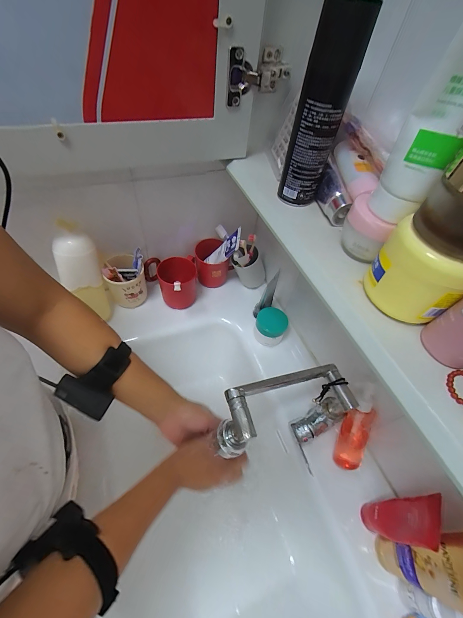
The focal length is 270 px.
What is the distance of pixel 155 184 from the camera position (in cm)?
50.0

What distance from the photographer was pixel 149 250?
0.608m

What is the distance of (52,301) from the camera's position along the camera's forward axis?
1.106ft

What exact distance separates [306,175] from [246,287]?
378 millimetres

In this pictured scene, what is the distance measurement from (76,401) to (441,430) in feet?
1.288

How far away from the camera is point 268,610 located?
42.3 centimetres

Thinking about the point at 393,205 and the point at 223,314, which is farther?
the point at 223,314

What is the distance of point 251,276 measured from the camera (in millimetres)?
696

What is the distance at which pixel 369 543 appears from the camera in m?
0.435

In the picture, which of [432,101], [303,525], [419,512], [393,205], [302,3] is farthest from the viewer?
[303,525]

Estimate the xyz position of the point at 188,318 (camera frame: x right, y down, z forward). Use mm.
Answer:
(-105, 22, 650)

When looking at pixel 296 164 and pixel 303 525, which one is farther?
pixel 303 525

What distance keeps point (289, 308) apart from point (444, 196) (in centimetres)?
47.4

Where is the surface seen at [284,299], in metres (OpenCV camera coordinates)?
(0.133, -0.025, 0.663)

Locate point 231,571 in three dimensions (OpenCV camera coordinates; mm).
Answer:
(0, 456, 464)

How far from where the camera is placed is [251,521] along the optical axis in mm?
507

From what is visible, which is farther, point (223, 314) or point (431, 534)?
point (223, 314)

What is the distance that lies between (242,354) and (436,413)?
0.435 m

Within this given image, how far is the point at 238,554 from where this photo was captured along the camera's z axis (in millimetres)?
479

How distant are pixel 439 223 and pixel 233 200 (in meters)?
0.437

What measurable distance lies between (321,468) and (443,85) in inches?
22.34

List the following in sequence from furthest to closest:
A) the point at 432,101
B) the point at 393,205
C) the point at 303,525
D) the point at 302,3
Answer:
the point at 303,525, the point at 302,3, the point at 393,205, the point at 432,101

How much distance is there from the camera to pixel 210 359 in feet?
2.091
